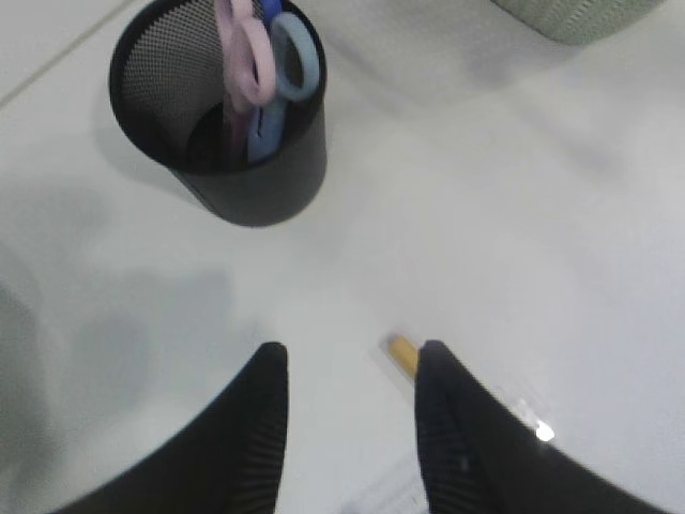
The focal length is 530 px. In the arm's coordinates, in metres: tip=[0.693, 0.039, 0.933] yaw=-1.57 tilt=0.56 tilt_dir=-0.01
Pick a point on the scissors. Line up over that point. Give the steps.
Scissors: pixel (258, 75)
Where the gripper would land: (346, 358)
Error right in the image ≈ -0.036 m
Error up in the image ≈ 0.108 m
Image right, in the arm's axes = (cos(yaw), sin(yaw)) = (cos(-1.57), sin(-1.57)) = (0.001, -1.000)
Image up, in the arm's axes = (-sin(yaw), cos(yaw)) = (1.000, 0.001)
Move = error right × image right + error up × image up = -0.036 × (0.001, -1.000) + 0.108 × (1.000, 0.001) = (0.108, 0.036) m
Target = tip + move = (0.693, 0.039) + (0.108, 0.036) = (0.801, 0.075) m
Length of the move = √(0.108² + 0.036²) = 0.114 m
Lined up to begin with (within 0.02 m)? 0.114 ≥ 0.02, so no
